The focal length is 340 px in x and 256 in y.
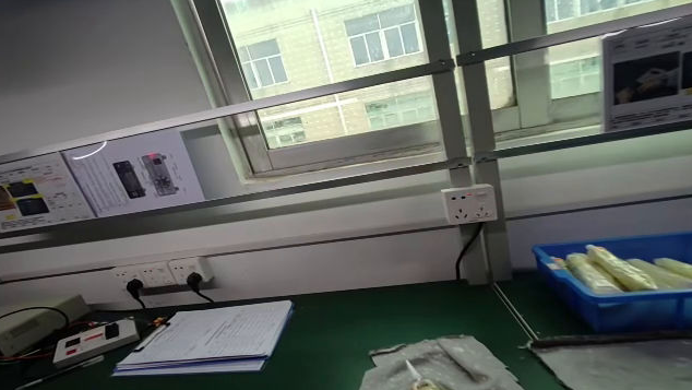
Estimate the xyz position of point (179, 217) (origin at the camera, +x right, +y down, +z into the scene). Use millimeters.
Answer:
(-397, 70, 792)

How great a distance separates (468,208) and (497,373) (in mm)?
353

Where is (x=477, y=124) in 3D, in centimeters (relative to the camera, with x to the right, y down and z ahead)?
(23.8, -16.6, 65.4)

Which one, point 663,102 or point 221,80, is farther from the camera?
point 221,80

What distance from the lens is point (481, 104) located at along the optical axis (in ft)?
2.095

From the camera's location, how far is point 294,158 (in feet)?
2.734

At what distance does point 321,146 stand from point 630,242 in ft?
2.255

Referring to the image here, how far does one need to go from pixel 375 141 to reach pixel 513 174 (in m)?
0.308

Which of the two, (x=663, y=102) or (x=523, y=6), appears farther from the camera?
(x=523, y=6)

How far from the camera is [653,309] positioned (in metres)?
0.472

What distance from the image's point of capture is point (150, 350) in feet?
2.056

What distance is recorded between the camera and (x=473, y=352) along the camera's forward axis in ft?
1.596

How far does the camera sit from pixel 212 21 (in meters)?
0.780

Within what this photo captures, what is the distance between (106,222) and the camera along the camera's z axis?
0.793 metres

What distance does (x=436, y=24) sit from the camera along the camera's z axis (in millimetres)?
602

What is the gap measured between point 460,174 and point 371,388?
49.7cm

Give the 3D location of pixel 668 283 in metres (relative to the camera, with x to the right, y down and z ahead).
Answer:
(0.499, 0.184, 0.536)

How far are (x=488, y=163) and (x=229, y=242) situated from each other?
62.5 centimetres

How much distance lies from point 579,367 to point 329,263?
0.540 meters

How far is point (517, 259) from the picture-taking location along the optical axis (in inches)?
33.18
